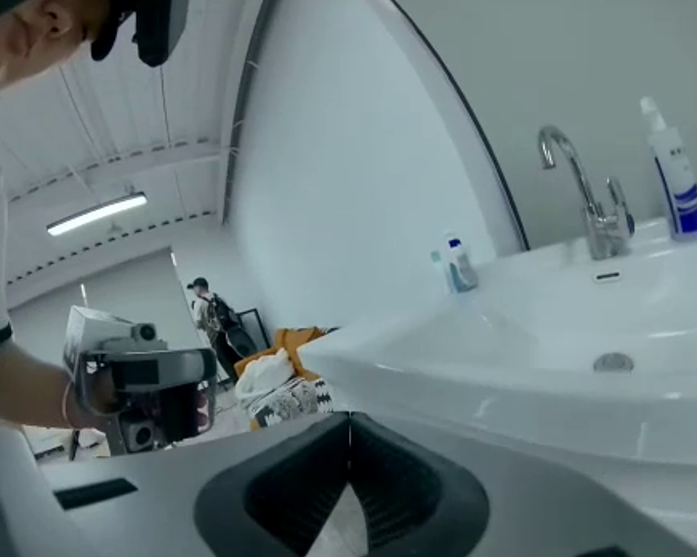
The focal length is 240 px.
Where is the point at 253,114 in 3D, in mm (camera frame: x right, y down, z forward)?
(-745, -1306, 1667)

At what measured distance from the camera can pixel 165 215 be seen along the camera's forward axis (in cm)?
305.9

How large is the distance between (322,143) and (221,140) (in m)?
1.63

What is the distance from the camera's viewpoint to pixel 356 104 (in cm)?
81.4

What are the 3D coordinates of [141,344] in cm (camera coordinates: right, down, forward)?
(-22.1, 6.7, 20.7)

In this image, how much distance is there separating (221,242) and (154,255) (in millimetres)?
1107

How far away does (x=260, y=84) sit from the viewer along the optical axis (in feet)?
4.69

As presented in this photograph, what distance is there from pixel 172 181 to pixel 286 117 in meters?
2.12

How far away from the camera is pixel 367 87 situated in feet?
2.44

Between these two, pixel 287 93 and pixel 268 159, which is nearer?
pixel 287 93

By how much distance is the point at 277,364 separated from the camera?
1.56m

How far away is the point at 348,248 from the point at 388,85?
2.266 ft

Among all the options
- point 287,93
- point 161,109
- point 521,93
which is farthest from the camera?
point 161,109

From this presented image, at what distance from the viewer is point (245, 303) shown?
12.011 ft

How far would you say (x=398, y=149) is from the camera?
737mm

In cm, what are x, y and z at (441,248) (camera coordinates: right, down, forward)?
(25.4, -8.3, 63.7)

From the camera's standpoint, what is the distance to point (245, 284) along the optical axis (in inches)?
146.05

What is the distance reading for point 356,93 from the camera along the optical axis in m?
0.79

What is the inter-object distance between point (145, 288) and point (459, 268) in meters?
4.24

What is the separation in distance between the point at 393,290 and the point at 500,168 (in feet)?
1.90

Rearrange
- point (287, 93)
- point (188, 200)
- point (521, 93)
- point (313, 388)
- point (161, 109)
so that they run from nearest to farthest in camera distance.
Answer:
point (521, 93) < point (313, 388) < point (287, 93) < point (161, 109) < point (188, 200)

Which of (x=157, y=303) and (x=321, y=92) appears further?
(x=157, y=303)

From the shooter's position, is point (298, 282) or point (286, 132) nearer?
point (286, 132)
